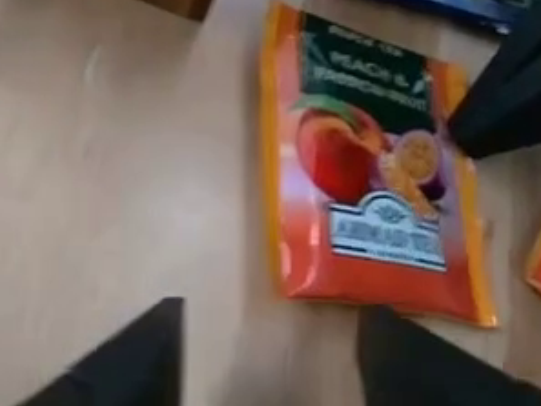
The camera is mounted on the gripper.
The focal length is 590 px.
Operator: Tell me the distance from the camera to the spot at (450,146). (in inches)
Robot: Approx. 6.4 in
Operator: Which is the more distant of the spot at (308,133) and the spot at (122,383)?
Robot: The spot at (308,133)
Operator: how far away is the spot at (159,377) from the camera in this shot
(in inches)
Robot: Approx. 3.0 in
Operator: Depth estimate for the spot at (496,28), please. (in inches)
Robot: Approx. 7.4 in
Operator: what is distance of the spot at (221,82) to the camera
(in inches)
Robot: Approx. 5.8 in
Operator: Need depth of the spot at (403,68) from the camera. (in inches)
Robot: Approx. 6.5 in
